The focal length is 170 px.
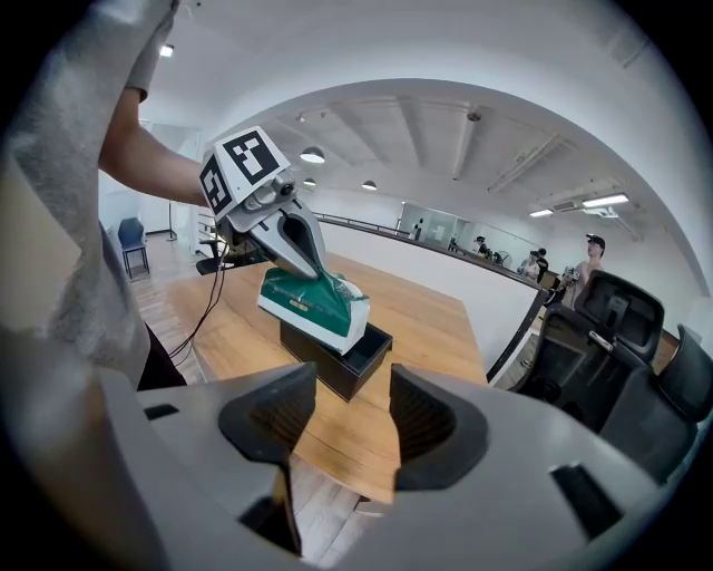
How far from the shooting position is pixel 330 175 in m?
6.307

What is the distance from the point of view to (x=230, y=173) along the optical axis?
0.385 ft

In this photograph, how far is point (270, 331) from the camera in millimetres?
390

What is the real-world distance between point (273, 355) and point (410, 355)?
0.346 metres

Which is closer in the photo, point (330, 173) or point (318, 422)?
point (318, 422)

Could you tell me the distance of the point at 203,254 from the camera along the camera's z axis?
2619mm

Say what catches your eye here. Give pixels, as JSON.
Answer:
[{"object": "black open box", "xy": [335, 356]}, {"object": "cable", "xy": [212, 300]}]

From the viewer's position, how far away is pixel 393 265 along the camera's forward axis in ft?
3.624

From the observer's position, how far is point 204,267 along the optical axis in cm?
124.7

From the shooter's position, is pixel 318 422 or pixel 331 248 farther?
pixel 331 248

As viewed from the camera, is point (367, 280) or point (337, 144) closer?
point (367, 280)

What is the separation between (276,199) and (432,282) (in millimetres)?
1017

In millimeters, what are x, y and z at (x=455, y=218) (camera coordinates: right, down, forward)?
(3418, -2282, 5314)

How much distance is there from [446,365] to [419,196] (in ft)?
20.542

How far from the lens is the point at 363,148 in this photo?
4.598 m

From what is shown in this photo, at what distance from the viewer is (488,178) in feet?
13.795

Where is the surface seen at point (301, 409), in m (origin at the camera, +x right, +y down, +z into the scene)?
(-0.033, 0.074, 0.081)

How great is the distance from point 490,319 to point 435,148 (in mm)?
5185
